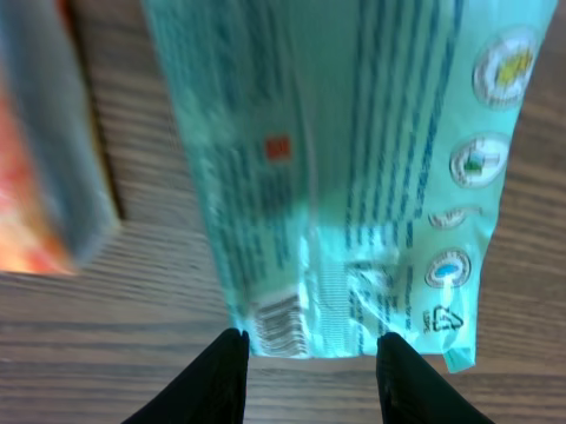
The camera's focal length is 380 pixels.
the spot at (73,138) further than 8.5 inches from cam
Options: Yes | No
No
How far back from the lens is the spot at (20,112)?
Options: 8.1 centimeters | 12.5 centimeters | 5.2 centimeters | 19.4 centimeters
8.1 centimeters
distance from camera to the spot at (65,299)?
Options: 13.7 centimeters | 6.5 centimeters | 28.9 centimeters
13.7 centimeters
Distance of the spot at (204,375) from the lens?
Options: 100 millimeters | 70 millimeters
70 millimeters
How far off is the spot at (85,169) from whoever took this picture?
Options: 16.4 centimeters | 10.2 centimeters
10.2 centimeters
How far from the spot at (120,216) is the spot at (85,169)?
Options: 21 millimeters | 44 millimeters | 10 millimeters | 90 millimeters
21 millimeters
